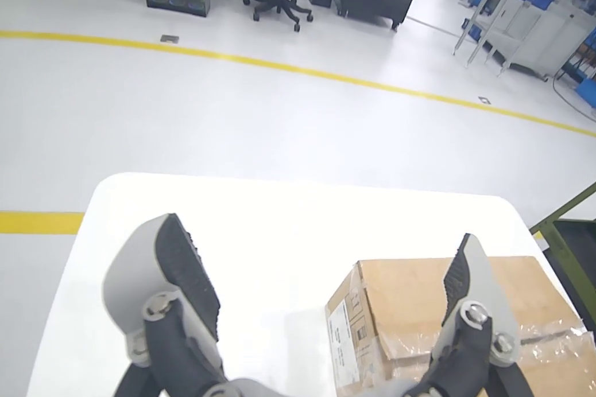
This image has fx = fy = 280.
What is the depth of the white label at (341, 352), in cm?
37.2
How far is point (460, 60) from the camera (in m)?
3.227
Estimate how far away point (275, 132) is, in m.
1.627
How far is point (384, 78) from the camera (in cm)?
241.1
